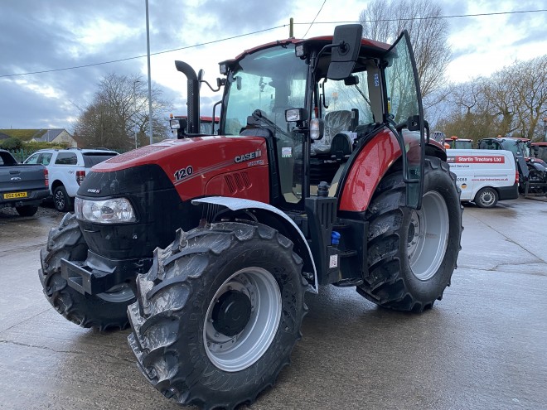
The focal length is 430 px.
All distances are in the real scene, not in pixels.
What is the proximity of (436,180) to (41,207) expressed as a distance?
12.3 metres

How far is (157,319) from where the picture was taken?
231 cm

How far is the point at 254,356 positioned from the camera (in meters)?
2.77

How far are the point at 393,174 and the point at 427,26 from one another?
20861 millimetres

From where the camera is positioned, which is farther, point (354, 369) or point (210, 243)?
point (354, 369)

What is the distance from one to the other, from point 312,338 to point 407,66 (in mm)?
2476

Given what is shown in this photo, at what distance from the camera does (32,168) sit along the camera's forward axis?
10.4 meters

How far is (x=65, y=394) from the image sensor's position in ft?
9.14

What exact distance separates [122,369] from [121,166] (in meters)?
1.47

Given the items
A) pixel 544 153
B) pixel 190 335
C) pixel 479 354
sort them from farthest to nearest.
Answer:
pixel 544 153, pixel 479 354, pixel 190 335

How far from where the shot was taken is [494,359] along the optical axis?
328cm

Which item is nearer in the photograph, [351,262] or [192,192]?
[192,192]

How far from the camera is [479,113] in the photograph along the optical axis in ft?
107

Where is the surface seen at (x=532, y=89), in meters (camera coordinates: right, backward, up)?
(18.53, -30.59, 8.30)

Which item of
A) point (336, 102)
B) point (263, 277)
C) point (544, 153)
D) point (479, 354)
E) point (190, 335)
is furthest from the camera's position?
point (544, 153)

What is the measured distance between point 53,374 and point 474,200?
13699mm

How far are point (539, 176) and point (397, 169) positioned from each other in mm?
16878

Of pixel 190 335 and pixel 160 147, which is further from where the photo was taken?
pixel 160 147

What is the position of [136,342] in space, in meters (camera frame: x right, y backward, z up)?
(-0.77, -2.39, -0.77)

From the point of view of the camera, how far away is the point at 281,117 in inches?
140

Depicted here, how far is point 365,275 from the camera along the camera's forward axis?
3.62 metres

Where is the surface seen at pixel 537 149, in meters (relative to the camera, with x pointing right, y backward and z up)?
(13.14, -21.28, 2.76)

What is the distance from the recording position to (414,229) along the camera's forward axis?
4461 millimetres
